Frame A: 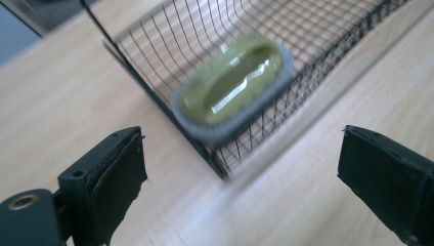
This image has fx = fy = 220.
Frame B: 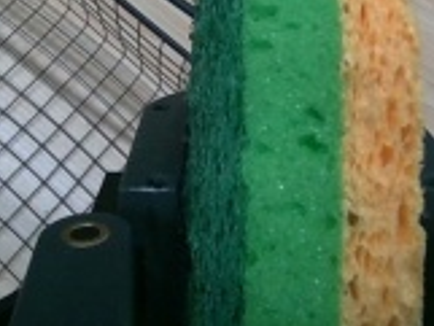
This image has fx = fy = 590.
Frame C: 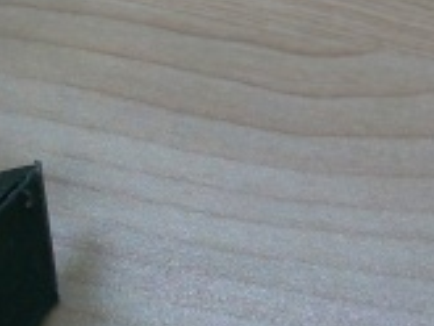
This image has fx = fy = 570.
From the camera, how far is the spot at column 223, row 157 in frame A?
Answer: The spot at column 223, row 157 in frame A sits about 21.4 cm away.
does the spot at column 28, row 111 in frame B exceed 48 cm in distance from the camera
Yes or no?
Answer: no
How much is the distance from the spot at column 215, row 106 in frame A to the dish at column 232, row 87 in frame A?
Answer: About 2.4 cm apart.
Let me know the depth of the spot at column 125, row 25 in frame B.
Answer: Roughly 31.9 cm from the viewpoint.
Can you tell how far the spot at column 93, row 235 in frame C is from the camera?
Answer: It's roughly 10.4 cm from the lens.
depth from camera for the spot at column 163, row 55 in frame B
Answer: 31.5 cm, roughly.
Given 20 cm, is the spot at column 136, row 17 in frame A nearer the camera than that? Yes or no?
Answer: no
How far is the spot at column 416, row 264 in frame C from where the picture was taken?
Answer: Maybe 9.5 cm.
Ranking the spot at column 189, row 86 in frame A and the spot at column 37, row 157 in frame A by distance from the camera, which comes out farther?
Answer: The spot at column 37, row 157 in frame A, by depth.
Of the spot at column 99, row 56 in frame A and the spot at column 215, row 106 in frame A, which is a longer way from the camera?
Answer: The spot at column 99, row 56 in frame A is deeper.
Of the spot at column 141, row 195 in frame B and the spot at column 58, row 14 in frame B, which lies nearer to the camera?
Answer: The spot at column 141, row 195 in frame B is closest.
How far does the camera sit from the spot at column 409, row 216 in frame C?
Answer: It's 9.9 cm away.
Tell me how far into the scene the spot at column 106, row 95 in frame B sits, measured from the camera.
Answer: Approximately 30.4 cm.
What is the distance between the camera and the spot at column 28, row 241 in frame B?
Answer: Around 27.9 cm.
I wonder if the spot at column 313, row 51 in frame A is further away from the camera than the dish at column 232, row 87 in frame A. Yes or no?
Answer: yes
